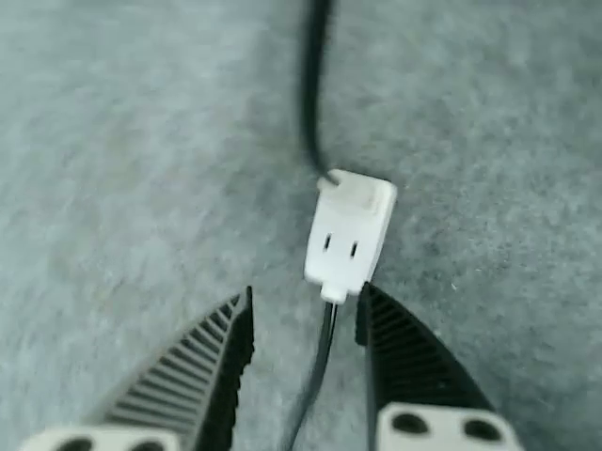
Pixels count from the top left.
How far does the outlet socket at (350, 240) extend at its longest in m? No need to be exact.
I'd put the outlet socket at (350, 240) at 0.06 m.

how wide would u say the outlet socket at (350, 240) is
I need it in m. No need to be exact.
Best guess: 0.03 m.

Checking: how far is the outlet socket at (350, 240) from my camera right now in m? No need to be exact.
Approximately 0.19 m.

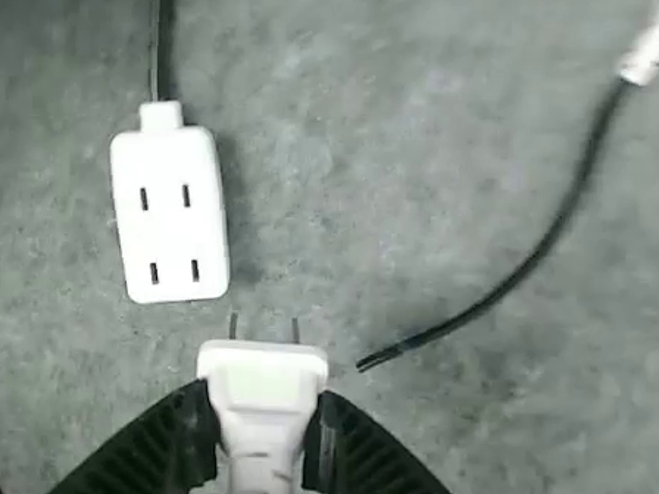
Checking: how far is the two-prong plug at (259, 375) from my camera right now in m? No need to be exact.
Approximately 0.13 m.

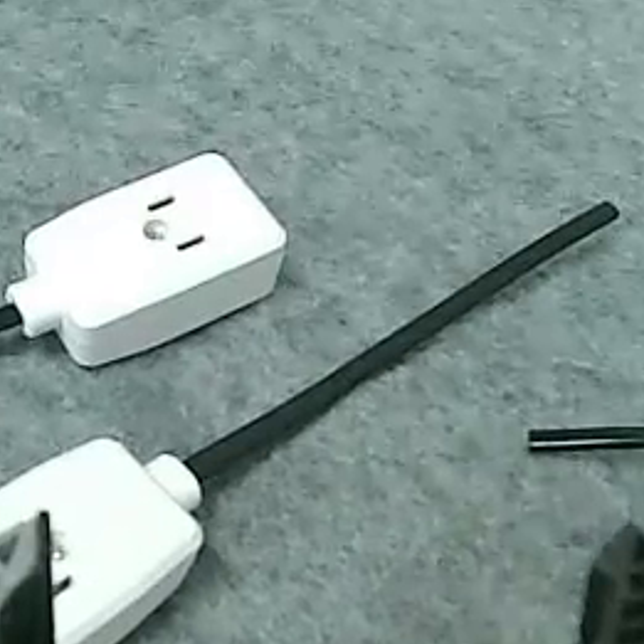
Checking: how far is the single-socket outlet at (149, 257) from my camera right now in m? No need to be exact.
Approximately 0.22 m.

